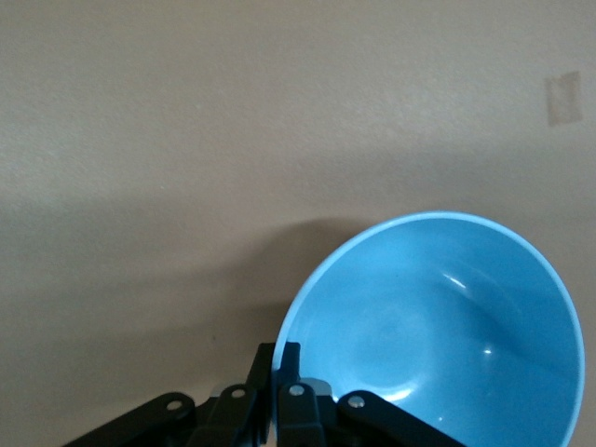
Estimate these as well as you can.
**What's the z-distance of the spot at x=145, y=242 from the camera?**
18.5 centimetres

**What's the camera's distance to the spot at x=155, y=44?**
17.4 centimetres

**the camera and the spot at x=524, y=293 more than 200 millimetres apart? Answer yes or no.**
no

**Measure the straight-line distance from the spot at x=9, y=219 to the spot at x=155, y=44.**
11.1 centimetres

